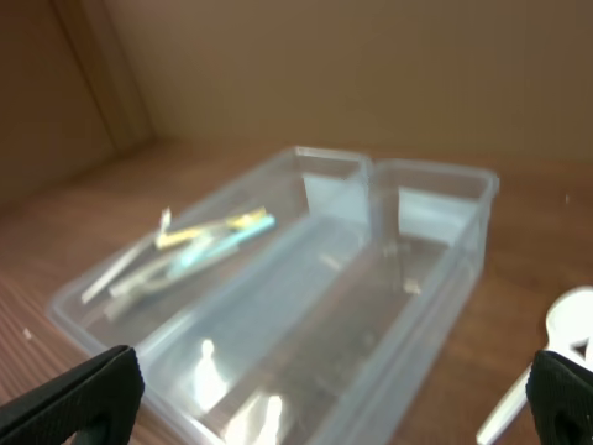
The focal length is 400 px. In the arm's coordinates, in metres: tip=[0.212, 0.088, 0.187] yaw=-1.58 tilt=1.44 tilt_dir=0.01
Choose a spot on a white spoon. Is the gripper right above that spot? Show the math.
White spoon: pixel (576, 314)
Spot straight below the gripper: below the picture
Error right in the picture ≈ 0.167 m
Error up in the picture ≈ 0.174 m
Picture right, in the arm's axes = (cos(yaw), sin(yaw)) = (cos(-1.58), sin(-1.58)) = (-0.009, -1.000)
Picture up, in the arm's axes = (-sin(yaw), cos(yaw)) = (1.000, -0.009)
Move = error right × picture right + error up × picture up = 0.167 × (-0.009, -1.000) + 0.174 × (1.000, -0.009) = (0.172, -0.169) m
New position = tip + move = (0.212, 0.088) + (0.172, -0.169) = (0.384, -0.081) m
Length of the move = √(0.172² + (-0.169)²) = 0.241 m
Lined up (within 0.02 m)? 0.241 ≥ 0.02, so no
